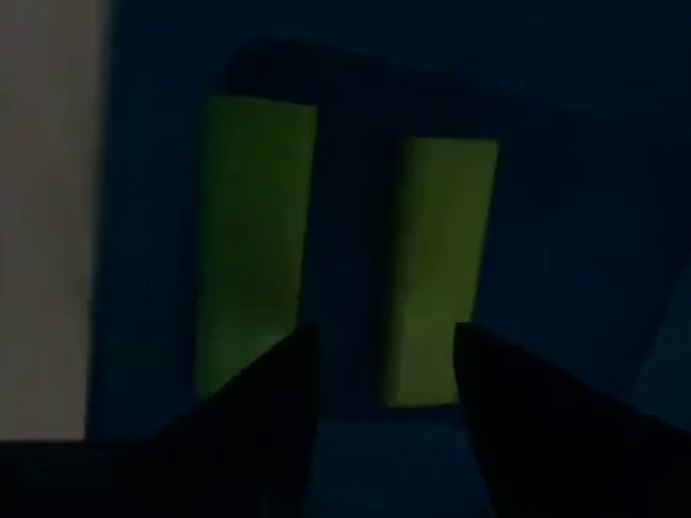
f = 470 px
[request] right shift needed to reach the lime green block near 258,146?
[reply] No
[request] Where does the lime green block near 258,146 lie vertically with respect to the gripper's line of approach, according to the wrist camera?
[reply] 1.8 inches up
